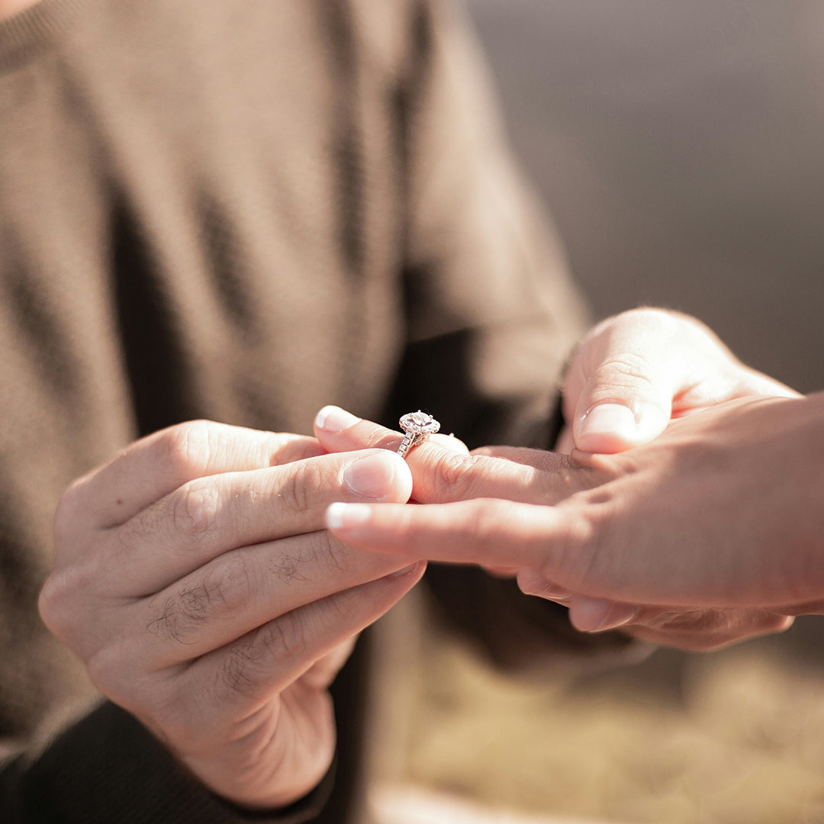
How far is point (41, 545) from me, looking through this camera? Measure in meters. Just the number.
0.275
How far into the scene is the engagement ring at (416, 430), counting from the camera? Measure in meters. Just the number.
0.225
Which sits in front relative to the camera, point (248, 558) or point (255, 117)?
point (248, 558)
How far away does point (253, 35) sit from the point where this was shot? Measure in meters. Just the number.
0.321
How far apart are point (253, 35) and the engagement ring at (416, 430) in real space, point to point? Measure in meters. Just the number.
0.183
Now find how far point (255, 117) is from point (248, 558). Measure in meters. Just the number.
0.189
